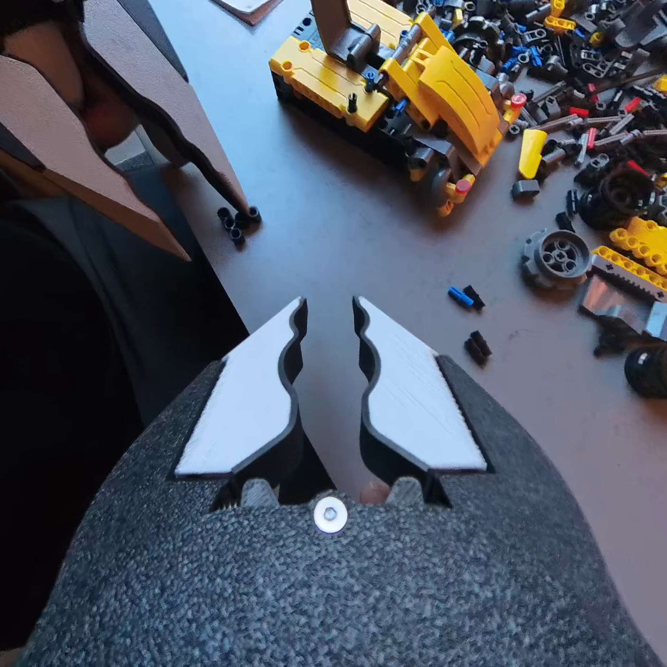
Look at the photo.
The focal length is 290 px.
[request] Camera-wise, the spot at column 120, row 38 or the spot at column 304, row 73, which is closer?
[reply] The spot at column 120, row 38.
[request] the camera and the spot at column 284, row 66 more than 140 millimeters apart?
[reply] Yes.
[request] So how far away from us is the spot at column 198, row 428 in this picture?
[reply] 72 millimeters.
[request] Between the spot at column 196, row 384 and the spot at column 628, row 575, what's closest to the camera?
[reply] The spot at column 196, row 384.
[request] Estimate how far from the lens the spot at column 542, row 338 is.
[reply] 173 millimeters.
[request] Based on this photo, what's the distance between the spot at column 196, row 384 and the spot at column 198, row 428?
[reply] 17 millimeters.
